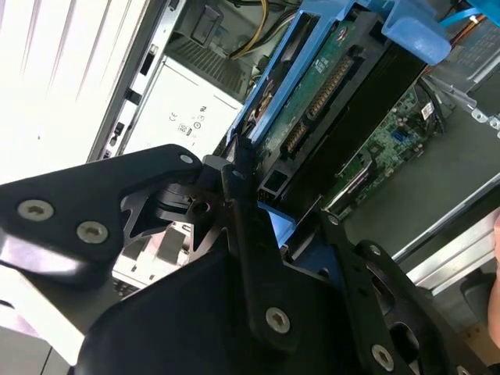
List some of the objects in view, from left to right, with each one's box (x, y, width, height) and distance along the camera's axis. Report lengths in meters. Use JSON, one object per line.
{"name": "green circuit board", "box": [256, 21, 99, 149], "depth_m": 0.112}
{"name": "green circuit board", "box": [323, 88, 104, 132], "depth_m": 0.434}

